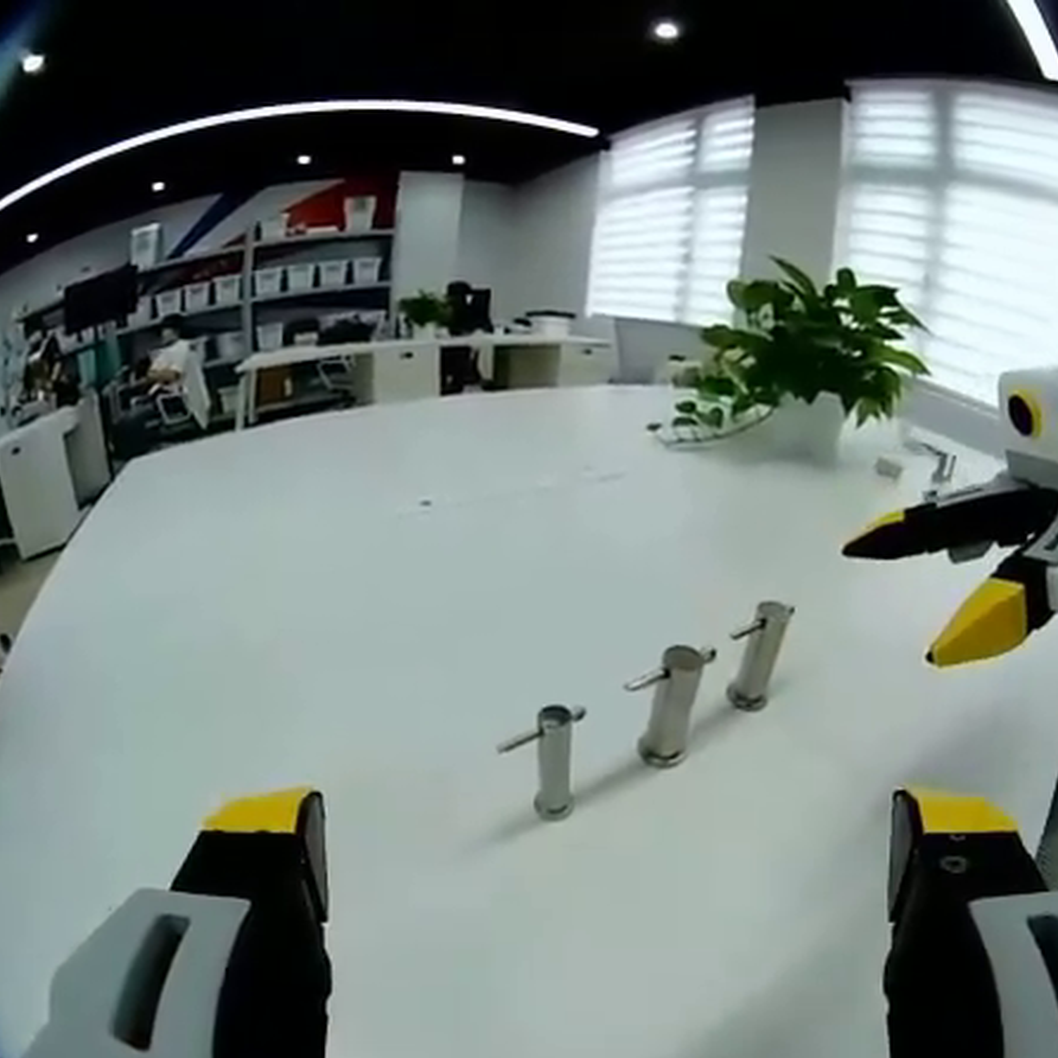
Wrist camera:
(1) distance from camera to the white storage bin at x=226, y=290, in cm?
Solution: The distance from the camera to the white storage bin at x=226, y=290 comes out to 328.8 centimeters.
